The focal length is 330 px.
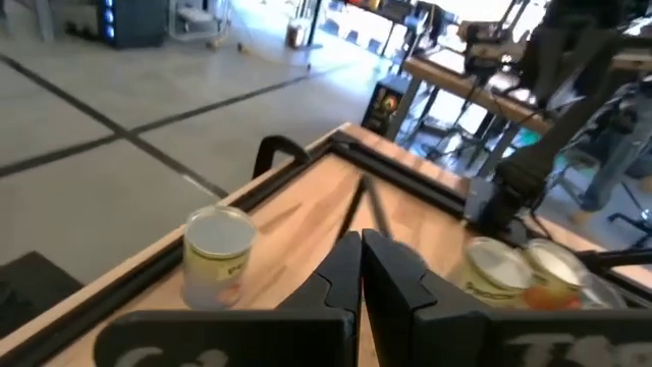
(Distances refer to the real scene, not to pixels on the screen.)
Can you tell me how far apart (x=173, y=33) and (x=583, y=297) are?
398.0 cm

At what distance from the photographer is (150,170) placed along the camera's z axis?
5.847 ft

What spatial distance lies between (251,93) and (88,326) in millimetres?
2874

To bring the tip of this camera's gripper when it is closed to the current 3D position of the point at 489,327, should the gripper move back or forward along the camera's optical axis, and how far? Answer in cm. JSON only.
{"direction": "back", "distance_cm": 7.4}

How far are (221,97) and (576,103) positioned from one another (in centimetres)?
262.5

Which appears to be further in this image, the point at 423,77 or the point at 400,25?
the point at 400,25

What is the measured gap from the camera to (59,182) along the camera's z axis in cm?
153.7

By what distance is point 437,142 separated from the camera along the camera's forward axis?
2.937m

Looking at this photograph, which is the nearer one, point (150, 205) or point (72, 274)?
point (72, 274)

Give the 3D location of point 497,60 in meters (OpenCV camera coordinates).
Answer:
(0.177, -0.133, 0.345)

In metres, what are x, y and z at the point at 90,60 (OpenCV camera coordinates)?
(-1.895, -0.998, 2.585)

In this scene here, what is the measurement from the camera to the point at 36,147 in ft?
5.493

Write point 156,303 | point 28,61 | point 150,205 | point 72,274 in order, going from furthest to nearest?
point 28,61 > point 150,205 > point 72,274 > point 156,303

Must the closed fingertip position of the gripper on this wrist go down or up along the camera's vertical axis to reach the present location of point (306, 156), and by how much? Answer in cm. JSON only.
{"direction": "up", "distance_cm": 7.6}

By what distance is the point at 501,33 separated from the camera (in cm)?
33.1

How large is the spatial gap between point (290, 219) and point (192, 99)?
240.3 centimetres

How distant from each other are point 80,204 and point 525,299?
173.5cm

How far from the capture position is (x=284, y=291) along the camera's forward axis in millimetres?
408

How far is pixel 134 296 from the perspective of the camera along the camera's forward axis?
0.345 meters

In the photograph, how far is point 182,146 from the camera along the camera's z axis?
2.053 m

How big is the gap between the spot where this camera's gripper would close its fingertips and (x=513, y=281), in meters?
0.282

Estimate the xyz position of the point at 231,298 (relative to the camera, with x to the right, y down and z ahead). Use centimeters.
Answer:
(-10.7, 12.2, 36.0)

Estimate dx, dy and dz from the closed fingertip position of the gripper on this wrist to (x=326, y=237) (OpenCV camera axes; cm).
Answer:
(-1.4, 5.8, 39.8)

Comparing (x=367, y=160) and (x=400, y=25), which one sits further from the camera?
(x=400, y=25)

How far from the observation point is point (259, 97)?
2960 millimetres

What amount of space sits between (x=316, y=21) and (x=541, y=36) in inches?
191.75

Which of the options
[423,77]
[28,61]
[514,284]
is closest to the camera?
[514,284]
